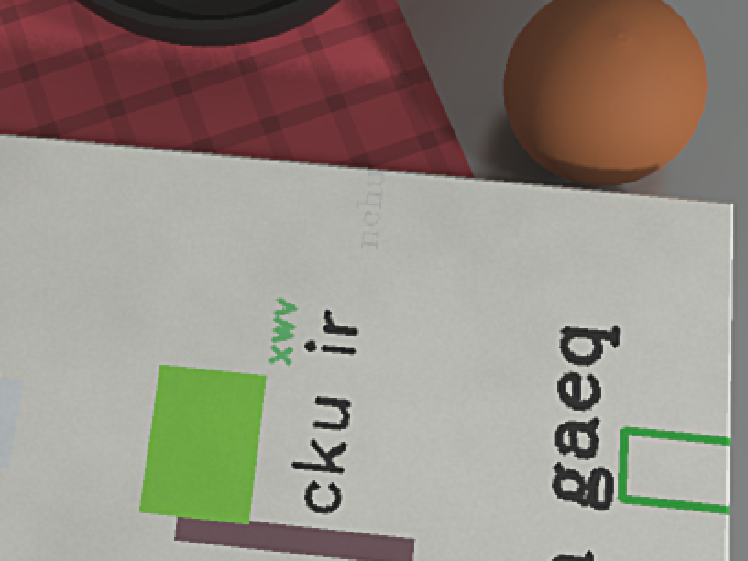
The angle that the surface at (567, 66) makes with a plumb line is 55 deg.
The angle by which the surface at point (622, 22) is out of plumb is 80 deg.
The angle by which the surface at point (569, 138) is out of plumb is 25 deg.
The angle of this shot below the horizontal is 70 deg.
